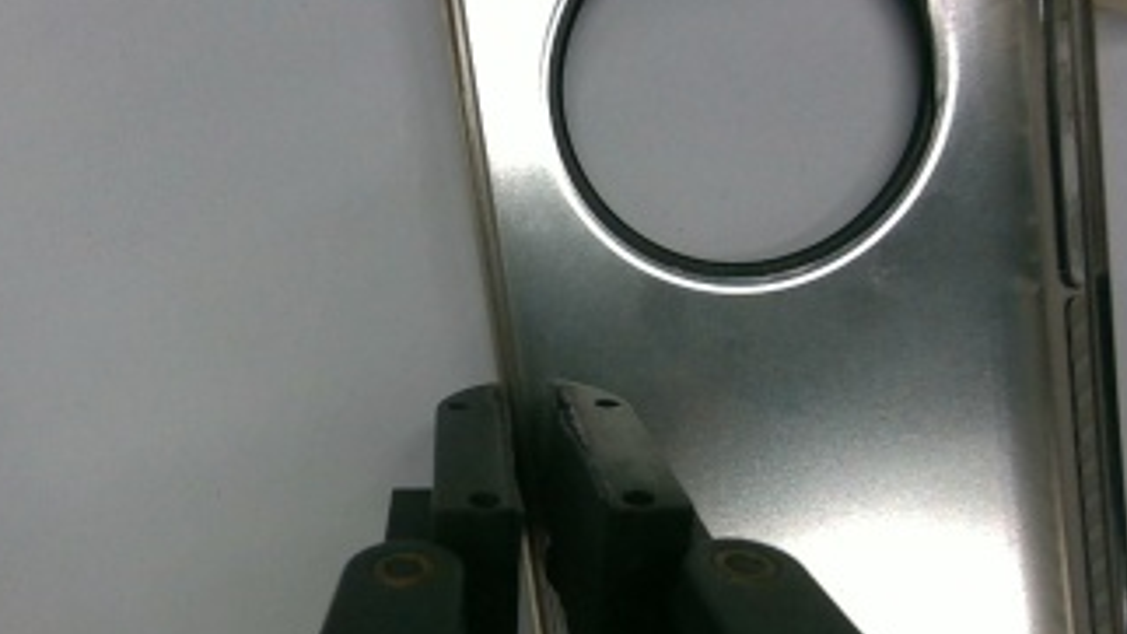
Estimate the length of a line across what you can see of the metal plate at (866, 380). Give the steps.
True size ≈ 8.8 cm
Edge pixels: (501, 352), (1105, 310)
Size in pixels = √((1105 − 501)² + (352 − 310)²) = 605 px
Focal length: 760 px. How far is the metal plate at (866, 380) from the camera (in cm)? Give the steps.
Distance = focal length × true size / size in pixels = 760 × 8.8 / 605 = 11.1 cm
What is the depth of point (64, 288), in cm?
11.4
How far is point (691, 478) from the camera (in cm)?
10.4
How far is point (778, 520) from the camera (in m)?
0.111
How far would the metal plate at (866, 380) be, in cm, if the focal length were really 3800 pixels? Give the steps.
Distance = focal length × true size / size in pixels = 3800 × 8.8 / 605 = 55.3 cm
